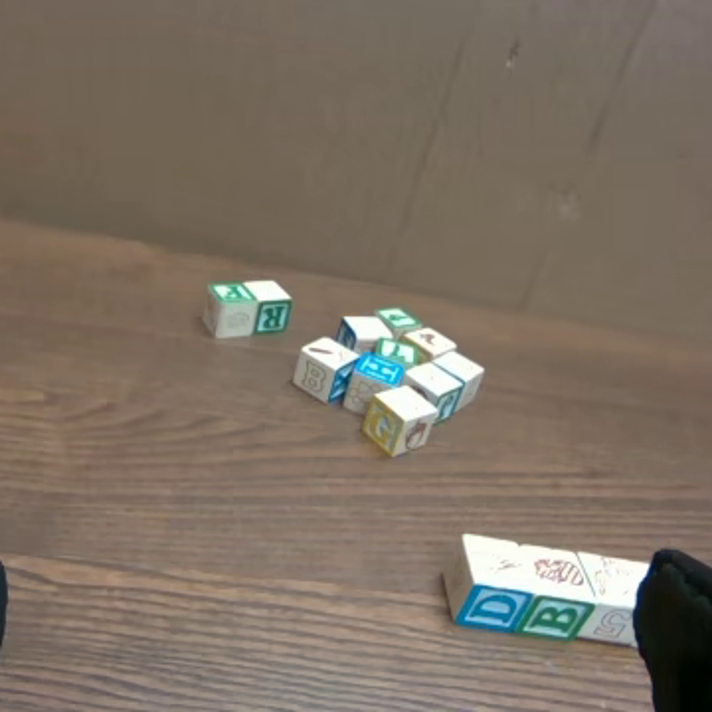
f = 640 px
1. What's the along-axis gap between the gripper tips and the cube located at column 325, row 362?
approximately 12.3 in
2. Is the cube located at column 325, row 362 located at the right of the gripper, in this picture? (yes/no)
yes
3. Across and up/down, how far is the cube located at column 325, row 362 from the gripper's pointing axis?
0.7 in right and 4.7 in down
